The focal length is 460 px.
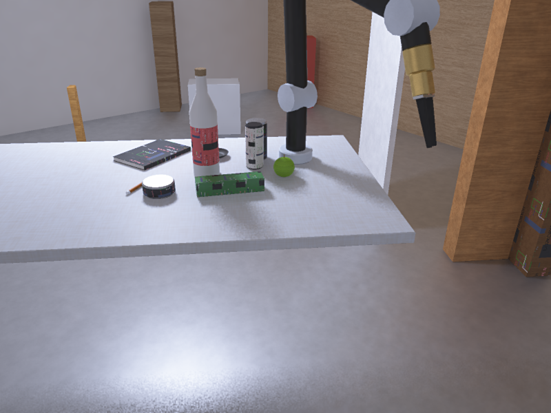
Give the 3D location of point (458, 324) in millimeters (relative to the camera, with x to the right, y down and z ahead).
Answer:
(743, 480, 1886)

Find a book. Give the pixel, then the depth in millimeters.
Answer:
(151,154), 1457 millimeters

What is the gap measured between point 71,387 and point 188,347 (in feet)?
1.358

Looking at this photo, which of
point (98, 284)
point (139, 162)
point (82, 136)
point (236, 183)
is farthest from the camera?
point (82, 136)

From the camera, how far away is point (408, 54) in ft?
3.289

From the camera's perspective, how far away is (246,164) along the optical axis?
1397 mm

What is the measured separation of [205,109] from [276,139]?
1.444ft

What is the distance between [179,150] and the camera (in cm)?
149.2

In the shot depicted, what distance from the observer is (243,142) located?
160.9cm

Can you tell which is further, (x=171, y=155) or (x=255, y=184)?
(x=171, y=155)

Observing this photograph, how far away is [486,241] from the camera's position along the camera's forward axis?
2.251 metres

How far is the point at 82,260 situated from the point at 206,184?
4.400 ft

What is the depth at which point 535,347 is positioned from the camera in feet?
5.820

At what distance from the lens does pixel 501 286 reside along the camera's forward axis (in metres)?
2.119

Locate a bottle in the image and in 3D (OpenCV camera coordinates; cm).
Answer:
(204, 129), at (-19.4, -20.9, 126.0)

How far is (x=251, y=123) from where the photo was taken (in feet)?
4.444

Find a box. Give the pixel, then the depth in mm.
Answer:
(229, 184), 1224 mm

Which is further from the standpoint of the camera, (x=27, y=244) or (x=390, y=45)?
(x=390, y=45)

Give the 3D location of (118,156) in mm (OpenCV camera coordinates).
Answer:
(-486, -155, 1438)

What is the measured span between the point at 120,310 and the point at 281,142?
995mm

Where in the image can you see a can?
[158,186]
